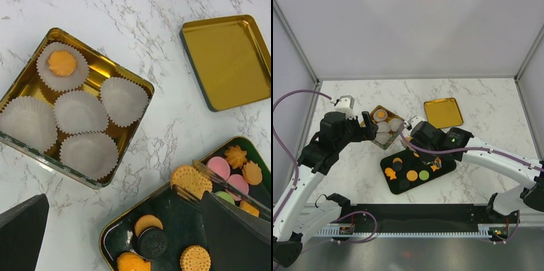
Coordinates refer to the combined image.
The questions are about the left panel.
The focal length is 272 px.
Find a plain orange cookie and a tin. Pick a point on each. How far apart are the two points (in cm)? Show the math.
Plain orange cookie: at (61, 62), depth: about 38.9 cm
Tin: at (99, 67), depth: about 40.6 cm
Offset in the image plane: about 5.3 cm
Depth offset = 40.6 - 38.9 = 1.7 cm
Distance = sqrt(offset in the image plane^2 + depth offset^2) = sqrt(5.3^2 + 1.7^2) = 5.6 cm
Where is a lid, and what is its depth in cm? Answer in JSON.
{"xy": [231, 62], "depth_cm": 51.7}
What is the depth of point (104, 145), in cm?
38.6
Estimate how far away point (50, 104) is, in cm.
38.4
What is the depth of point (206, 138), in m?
0.469
